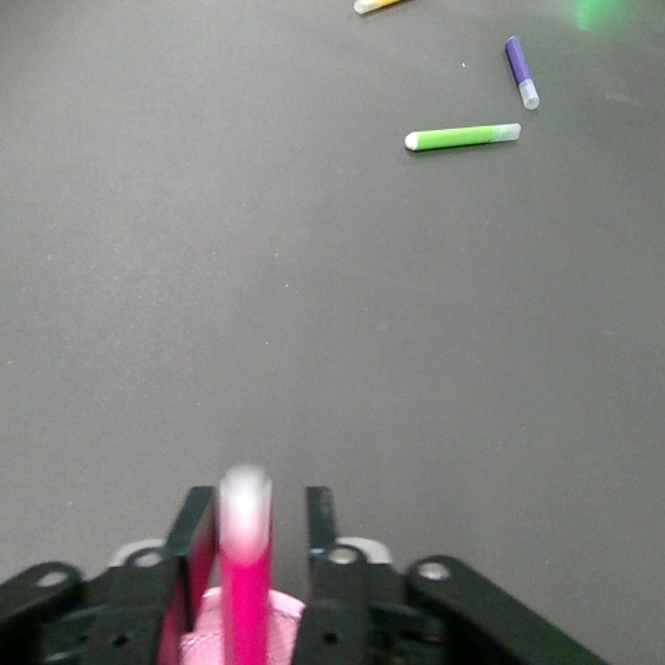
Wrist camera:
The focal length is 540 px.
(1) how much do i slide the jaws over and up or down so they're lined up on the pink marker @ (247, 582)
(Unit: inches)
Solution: left 0.1 inches, down 0.2 inches
